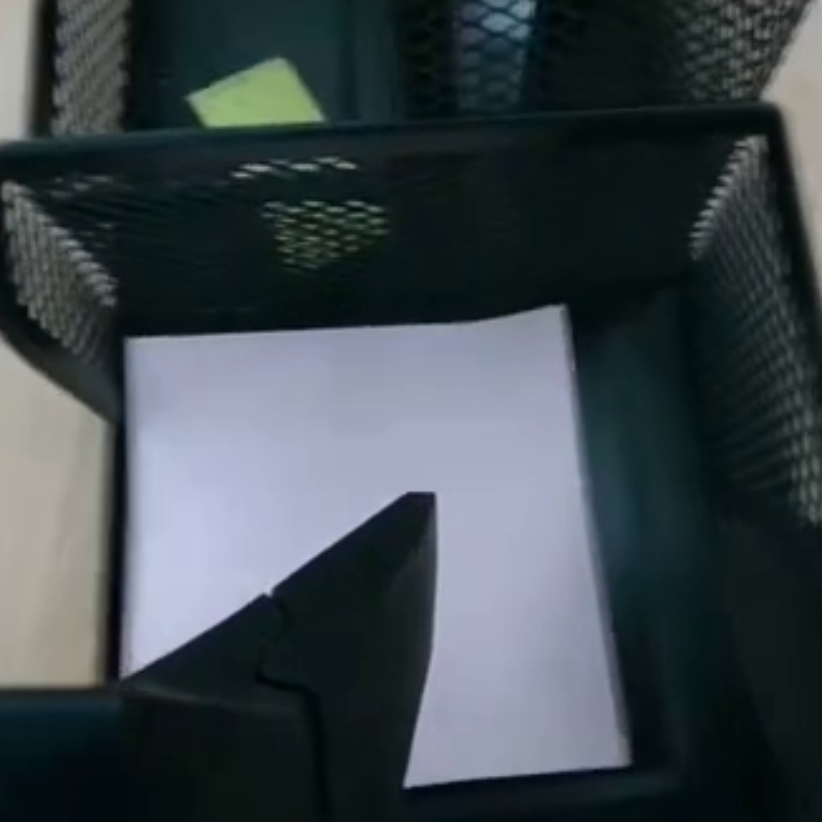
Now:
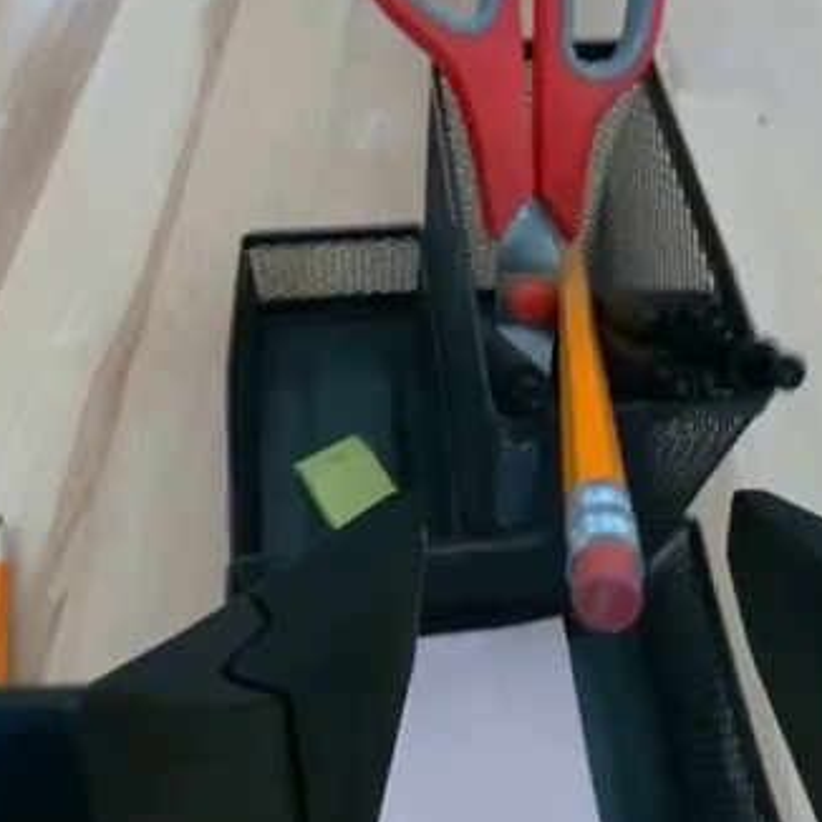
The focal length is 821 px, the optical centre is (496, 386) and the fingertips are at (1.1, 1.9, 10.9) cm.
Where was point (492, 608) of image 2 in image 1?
[460, 286]
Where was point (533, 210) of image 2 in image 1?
out of view
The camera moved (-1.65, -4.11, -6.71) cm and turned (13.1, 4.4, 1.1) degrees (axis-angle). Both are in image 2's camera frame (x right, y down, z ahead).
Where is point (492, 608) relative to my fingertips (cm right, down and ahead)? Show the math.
Match in image 1: (460, 286)
Lens distortion: small
With the camera's turn undone = (460, 286) rotated by (-13.1, -4.4, -1.1) degrees = (396, 476)
Parallax in y = 476 − 608 = -132 px
Pixels from centre = 476 − 386 = 90 px
Depth = (focal length × move down − pixels from centre × move ahead) / parallax = (821 × (-4.11) − 90 × (-6.71)) / (-132) = (-3374.31 − (-603.9)) / (-132) = -2770.41 / (-132) = 21.0 cm
Right of the camera = (x − centre x) × depth / focal length = (492 − 496) × 21.0 / 821 = -0.1 cm
Down from the camera = (y − centre y) × depth / focal length = (608 − 386) × 21.0 / 821 = 5.7 cm
From the fingertips = (right, down, depth) − fingertips = (-0.1, 5.7, 21.0) − (1.1, 1.9, 10.9) = (-1.2, 3.8, 10.1) cm
Is that point where the fingertips would close? no
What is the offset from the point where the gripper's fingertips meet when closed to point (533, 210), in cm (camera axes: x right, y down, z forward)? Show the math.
Match in image 1: out of view, so can't triangulate
Estimated depth ≈ 16.6 cm
Right of the camera = (x − centre x) × depth / focal length = (533 − 496) × 16.6 / 821 = 0.7 cm
Down from the camera = (y − centre y) × depth / focal length = (210 − 386) × 16.6 / 821 = -3.6 cm
From the fingertips = (right, down, depth) − fingertips = (0.7, -3.6, 16.6) − (1.1, 1.9, 10.9) = (-0.4, -5.5, 5.7) cm
Is that point where the fingertips would close? no
